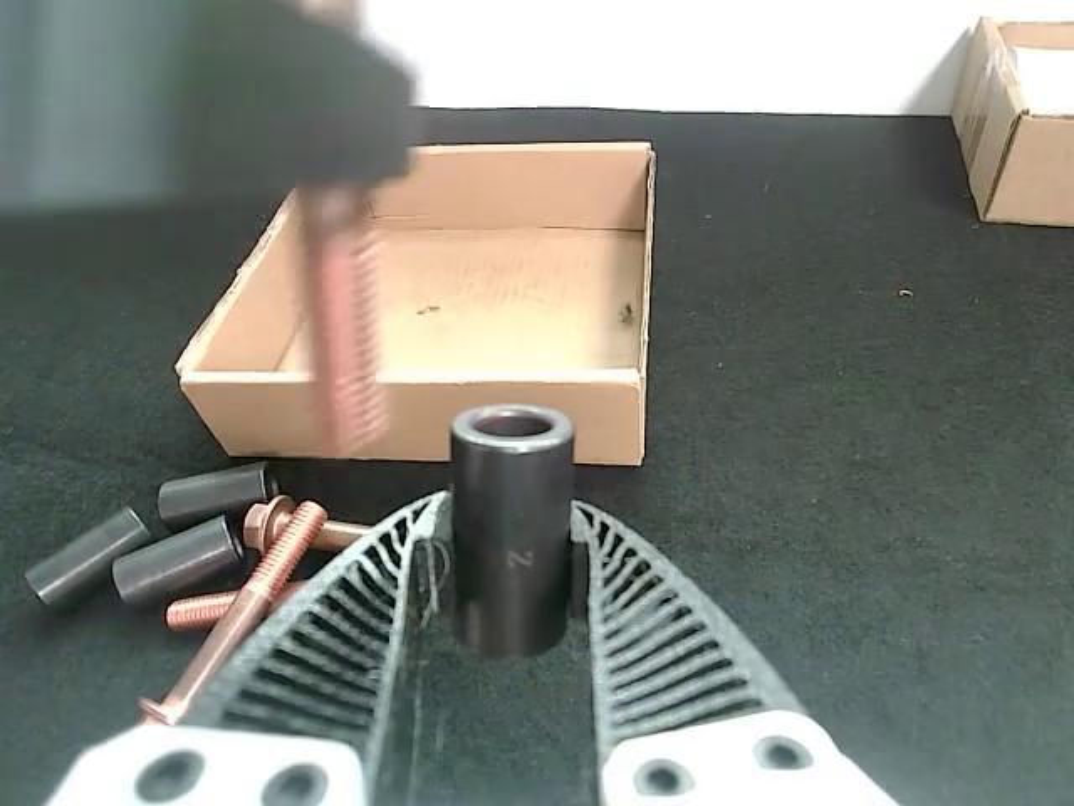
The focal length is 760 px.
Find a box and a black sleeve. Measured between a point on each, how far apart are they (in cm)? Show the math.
Box: pixel (420, 395), depth ≈ 25.3 cm
Black sleeve: pixel (509, 524), depth ≈ 11.4 cm
Gap in the image plane ≈ 3.8 cm
Depth gap = 25.3 - 11.4 = 13.9 cm
Distance = sqrt(gap in the image plane^2 + depth gap^2) = sqrt(3.8^2 + 13.9^2) = 14.4 cm
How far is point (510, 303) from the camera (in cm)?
34.6
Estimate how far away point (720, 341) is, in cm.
31.1
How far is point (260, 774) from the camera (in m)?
0.072
